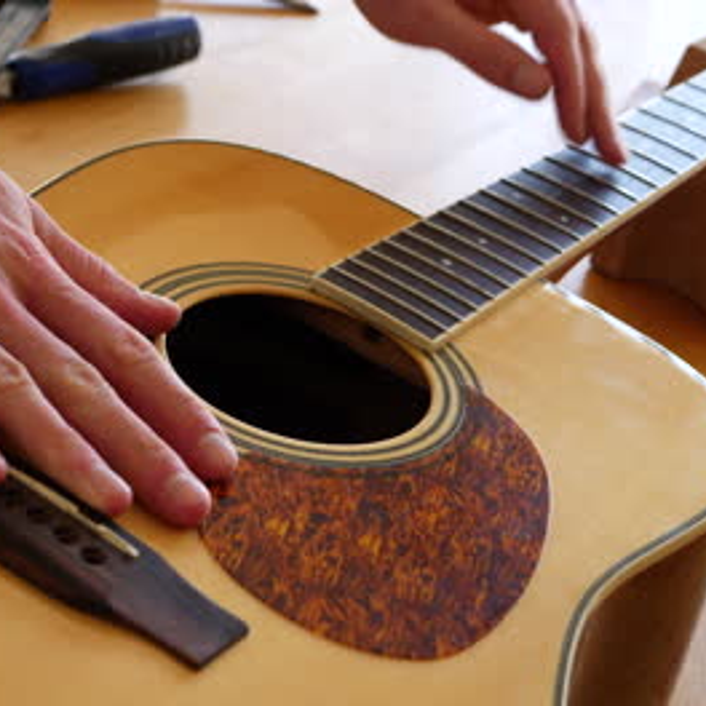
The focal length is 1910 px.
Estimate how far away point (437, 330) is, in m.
0.704
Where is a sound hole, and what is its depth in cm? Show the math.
Position in the image: (298, 370)
Edges: (169, 332), (426, 405)
Size in the image = √((426 − 169)² + (405 − 332)²) = 267 px
Physical size ≈ 10.4 cm
Distance = focal length × physical size / size in the image = 1910 × 10.4 / 267 = 74.4 cm
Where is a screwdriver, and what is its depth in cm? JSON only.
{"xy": [70, 65], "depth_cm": 92.7}
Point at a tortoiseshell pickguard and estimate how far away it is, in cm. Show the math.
Position in the image: (391, 538)
Edges: (217, 560), (546, 520)
Size in the image = √((546 − 217)² + (560 − 520)²) = 331 px
Physical size ≈ 10.6 cm
Distance = focal length × physical size / size in the image = 1910 × 10.6 / 331 = 61.2 cm
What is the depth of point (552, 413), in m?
0.676
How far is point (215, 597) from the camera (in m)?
0.586
